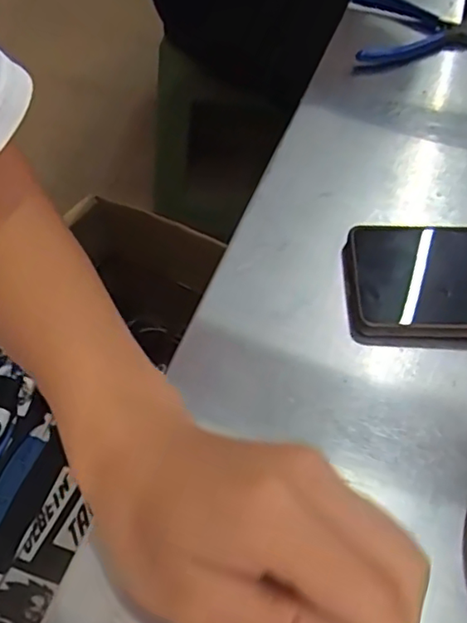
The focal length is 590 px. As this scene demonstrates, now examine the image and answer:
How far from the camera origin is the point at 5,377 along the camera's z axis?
17.12 inches

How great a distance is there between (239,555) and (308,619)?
0.03m

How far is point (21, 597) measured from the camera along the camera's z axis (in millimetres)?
406

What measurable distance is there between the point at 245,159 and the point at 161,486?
40.65 inches

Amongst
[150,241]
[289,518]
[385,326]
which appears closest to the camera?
[289,518]

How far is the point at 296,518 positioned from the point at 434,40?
0.46m

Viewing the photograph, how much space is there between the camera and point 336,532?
0.633 ft

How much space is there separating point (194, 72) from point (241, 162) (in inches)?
8.35

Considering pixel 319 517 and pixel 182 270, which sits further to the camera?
pixel 182 270

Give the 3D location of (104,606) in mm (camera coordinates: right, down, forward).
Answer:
(-116, 266, 530)

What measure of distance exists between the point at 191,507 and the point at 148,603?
4.5 centimetres

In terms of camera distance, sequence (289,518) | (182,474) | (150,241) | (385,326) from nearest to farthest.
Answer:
(289,518), (182,474), (385,326), (150,241)

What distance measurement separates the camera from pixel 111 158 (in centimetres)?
205.9

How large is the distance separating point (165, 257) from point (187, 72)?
0.35m

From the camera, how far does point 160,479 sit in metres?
0.21

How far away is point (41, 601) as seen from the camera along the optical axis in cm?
40.5

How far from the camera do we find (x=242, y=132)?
1.10 m

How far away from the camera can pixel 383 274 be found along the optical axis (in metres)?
0.34

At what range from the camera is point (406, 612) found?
0.19m

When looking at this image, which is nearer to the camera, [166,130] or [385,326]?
[385,326]

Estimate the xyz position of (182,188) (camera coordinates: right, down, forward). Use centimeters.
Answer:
(-12.0, -29.3, 139.7)

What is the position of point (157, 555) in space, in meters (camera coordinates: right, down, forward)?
(-0.026, 0.084, 0.203)
